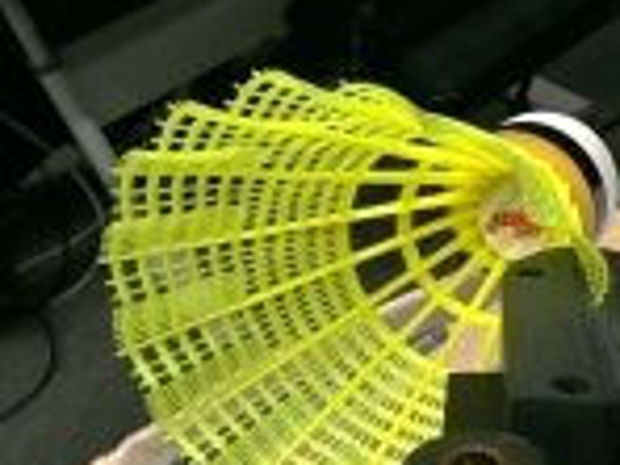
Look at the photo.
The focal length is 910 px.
Operator: In this picture, how far from the camera is the spot at (462, 219)?
Robot: ~6 in
Operator: hey which is further back, the yellow plastic shuttlecock @ (307, 316) or the spot at (77, 387)
Robot: the spot at (77, 387)
Operator: Who is nearer to the camera, the spot at (228, 10) or the spot at (395, 387)?
Robot: the spot at (395, 387)
Operator: Less than 4 in between the lens and the spot at (165, 337)?
Robot: no
Operator: The spot at (349, 266) to the spot at (395, 387), how far?
Robot: ~1 in
Operator: From this vantage point, how far off is the spot at (274, 253)?
Robot: ~6 in
Operator: what depth is the spot at (349, 266) at
Robot: ~6 in
